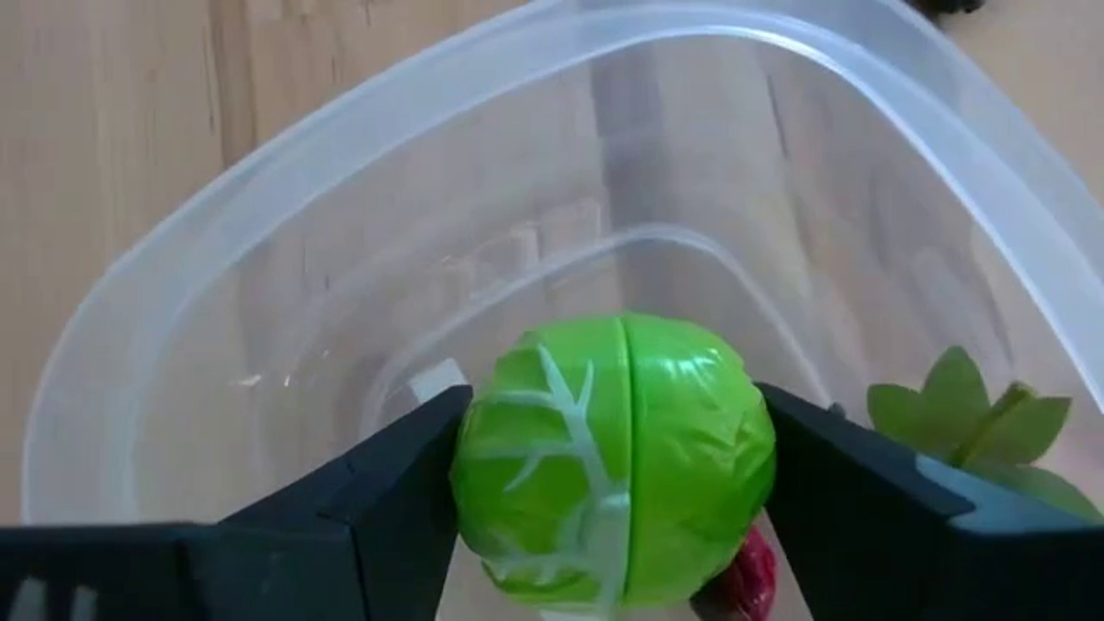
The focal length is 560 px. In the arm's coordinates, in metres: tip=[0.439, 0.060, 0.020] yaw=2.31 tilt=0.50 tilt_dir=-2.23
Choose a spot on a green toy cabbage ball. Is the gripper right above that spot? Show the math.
Green toy cabbage ball: pixel (614, 463)
Spot straight below the gripper: (618, 408)
Error right in the picture ≈ 0.000 m
Error up in the picture ≈ -0.006 m
Picture right, in the arm's axes = (cos(yaw), sin(yaw)) = (cos(2.31), sin(2.31)) = (-0.674, 0.739)
Picture up, in the arm's axes = (-sin(yaw), cos(yaw)) = (-0.739, -0.674)
Move = error right × picture right + error up × picture up = 0.000 × (-0.674, 0.739) + (-0.006) × (-0.739, -0.674) = (0.004, 0.004) m
Goal = tip + move = (0.439, 0.060) + (0.004, 0.004) = (0.443, 0.064) m
Length of the move = √(0.004² + 0.004²) = 0.006 m
Lined up (within 0.02 m)? 0.006 < 0.02, so yes
